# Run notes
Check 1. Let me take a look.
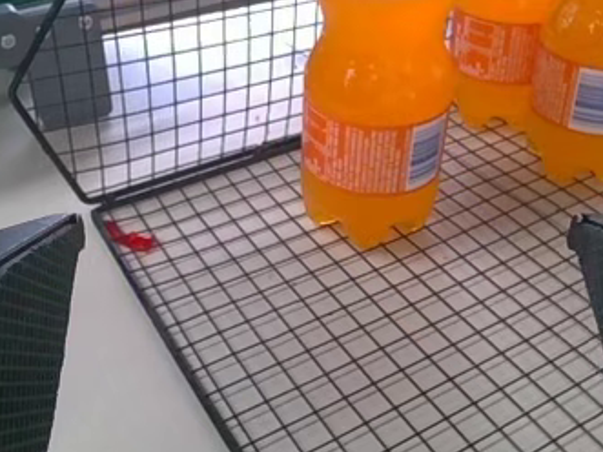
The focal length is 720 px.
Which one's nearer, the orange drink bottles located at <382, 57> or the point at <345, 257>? The orange drink bottles located at <382, 57>.
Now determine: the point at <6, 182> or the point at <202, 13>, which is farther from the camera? The point at <202, 13>.
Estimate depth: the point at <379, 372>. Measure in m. 0.272 meters.
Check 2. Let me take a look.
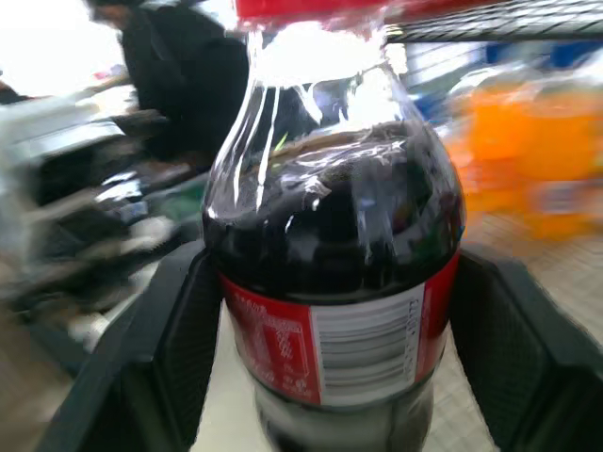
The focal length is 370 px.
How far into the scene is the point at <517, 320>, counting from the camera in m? 0.063 meters.
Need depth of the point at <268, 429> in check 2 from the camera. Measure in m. 0.094 meters.
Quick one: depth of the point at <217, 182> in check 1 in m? 0.373 meters.
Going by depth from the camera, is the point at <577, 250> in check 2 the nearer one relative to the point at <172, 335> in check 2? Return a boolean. False
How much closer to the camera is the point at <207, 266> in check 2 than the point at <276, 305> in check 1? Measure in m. 0.223 meters.
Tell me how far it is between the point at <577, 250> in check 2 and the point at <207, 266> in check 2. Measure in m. 0.340 meters.
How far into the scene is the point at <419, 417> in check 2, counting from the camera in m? 0.089 meters.
